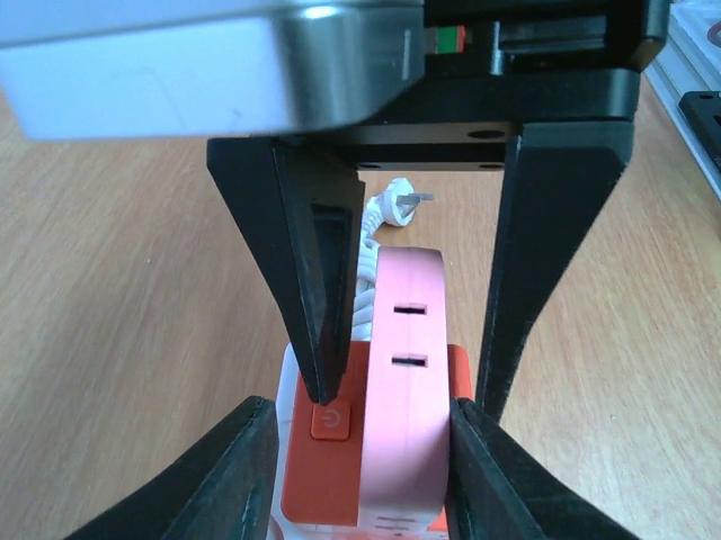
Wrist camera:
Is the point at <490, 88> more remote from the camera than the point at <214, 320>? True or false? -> false
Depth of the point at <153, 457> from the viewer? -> 22.2 cm
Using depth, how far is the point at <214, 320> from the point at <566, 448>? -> 20.7 cm
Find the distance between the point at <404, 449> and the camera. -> 8.5 cm
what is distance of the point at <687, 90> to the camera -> 39.7 cm
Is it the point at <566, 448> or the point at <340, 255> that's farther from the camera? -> the point at <566, 448>
